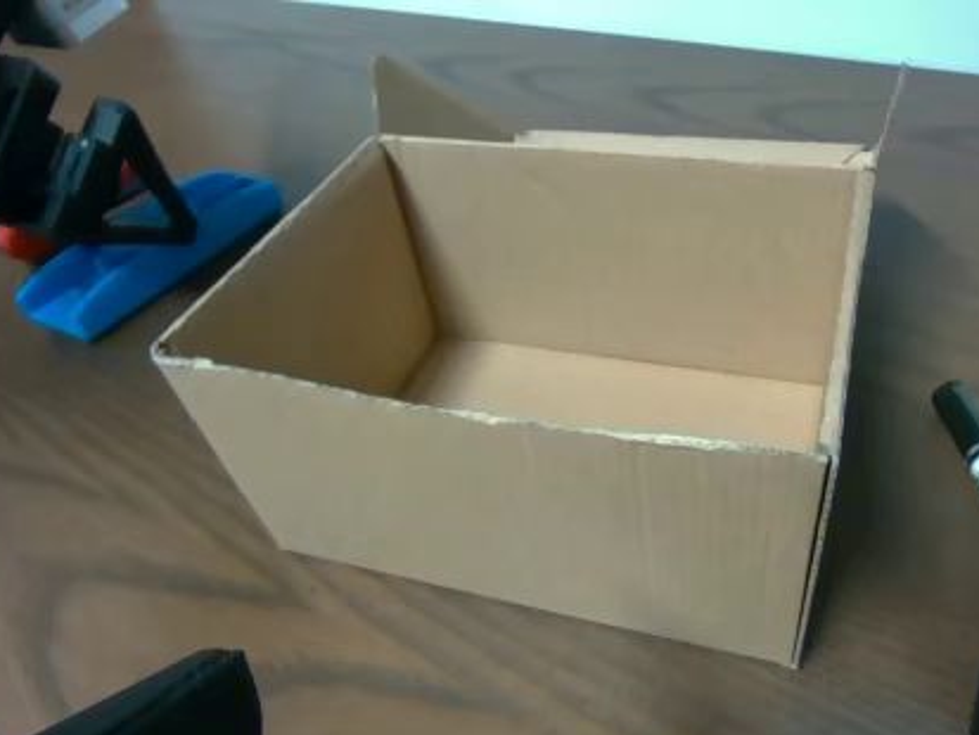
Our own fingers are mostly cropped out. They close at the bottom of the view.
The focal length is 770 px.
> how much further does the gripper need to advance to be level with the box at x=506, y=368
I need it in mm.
250 millimetres along the approach axis.
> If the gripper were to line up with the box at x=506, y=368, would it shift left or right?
Left for the box at x=506, y=368.
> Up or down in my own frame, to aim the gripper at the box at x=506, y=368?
Shift down.
